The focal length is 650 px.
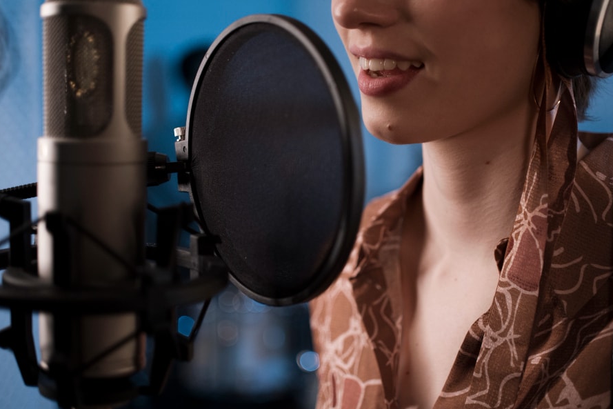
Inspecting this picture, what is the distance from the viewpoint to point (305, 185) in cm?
48

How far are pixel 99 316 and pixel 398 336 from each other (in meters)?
0.71

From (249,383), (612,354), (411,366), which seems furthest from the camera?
(249,383)

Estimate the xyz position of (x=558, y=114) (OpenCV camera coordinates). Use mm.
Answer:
(341, -121, 881)

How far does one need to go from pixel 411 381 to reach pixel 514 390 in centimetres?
23

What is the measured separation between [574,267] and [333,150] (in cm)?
58

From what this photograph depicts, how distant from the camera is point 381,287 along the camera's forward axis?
111cm

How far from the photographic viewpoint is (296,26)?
44 cm

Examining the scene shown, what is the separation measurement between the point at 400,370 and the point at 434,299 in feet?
0.43

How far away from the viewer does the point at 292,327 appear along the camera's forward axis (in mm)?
2390

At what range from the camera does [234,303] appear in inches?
93.3

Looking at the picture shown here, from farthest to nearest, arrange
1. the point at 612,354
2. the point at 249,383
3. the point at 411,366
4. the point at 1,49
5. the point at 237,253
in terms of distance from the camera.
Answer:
1. the point at 249,383
2. the point at 1,49
3. the point at 411,366
4. the point at 612,354
5. the point at 237,253

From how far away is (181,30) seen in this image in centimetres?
233

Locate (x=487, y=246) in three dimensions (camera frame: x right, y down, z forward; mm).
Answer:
(286, 67, 1032)

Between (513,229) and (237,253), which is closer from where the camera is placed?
(237,253)

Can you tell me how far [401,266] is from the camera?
1174 millimetres

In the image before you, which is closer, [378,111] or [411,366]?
[378,111]

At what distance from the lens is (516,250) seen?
2.87 ft

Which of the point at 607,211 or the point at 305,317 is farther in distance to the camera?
the point at 305,317

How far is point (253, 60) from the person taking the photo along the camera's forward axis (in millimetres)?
520

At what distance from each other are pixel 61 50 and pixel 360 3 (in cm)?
45

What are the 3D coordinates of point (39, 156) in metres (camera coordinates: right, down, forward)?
(-0.18, -0.03, 0.43)

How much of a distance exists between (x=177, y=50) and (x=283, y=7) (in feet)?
1.41
